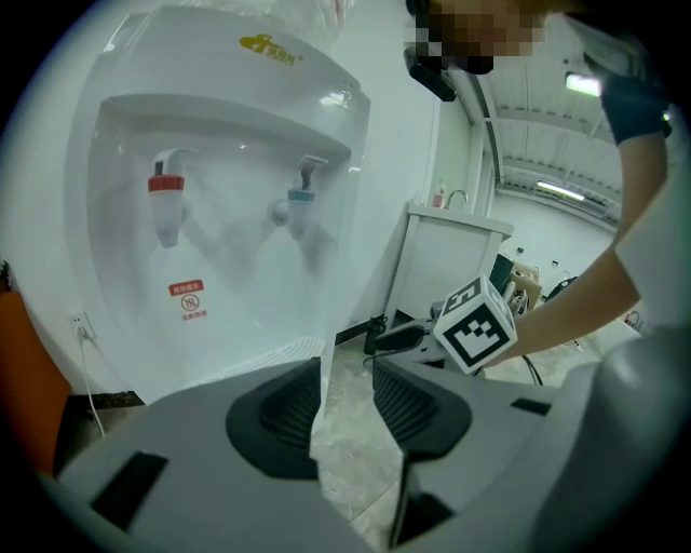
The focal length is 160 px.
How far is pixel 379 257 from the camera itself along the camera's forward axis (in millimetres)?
809

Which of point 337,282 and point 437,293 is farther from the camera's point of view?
point 437,293

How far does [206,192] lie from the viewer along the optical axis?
112 millimetres

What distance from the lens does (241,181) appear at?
5.10 inches

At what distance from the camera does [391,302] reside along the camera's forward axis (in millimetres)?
977

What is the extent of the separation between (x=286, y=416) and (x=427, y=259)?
887 millimetres

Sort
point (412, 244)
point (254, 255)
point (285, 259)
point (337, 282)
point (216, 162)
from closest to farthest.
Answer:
1. point (216, 162)
2. point (254, 255)
3. point (285, 259)
4. point (337, 282)
5. point (412, 244)

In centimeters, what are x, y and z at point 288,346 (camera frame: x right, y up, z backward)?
(-9.1, -11.3, -24.1)

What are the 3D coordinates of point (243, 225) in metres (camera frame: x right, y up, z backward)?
(-0.106, 0.053, -0.149)

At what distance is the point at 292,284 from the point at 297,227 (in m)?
0.092

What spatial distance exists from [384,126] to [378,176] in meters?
0.223

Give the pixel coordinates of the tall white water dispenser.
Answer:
(228, 185)

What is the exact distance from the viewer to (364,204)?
24.39 inches

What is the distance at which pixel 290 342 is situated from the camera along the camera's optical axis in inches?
9.72

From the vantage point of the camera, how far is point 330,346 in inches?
11.33

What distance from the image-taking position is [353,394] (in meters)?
0.591

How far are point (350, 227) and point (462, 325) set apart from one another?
0.177 m

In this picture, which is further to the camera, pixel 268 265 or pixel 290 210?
pixel 268 265
